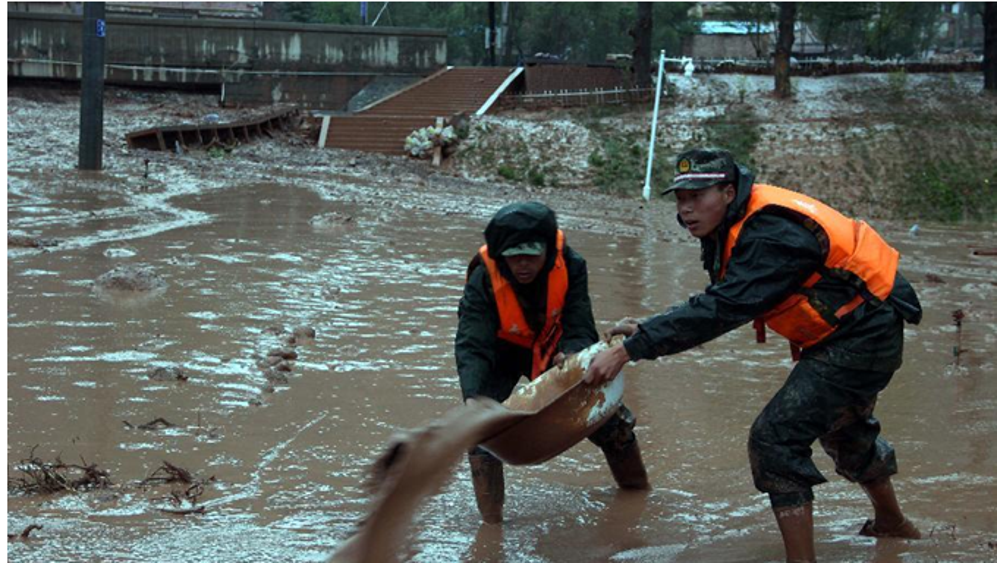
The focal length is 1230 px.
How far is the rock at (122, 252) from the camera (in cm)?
1203.9
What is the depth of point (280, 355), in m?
8.070
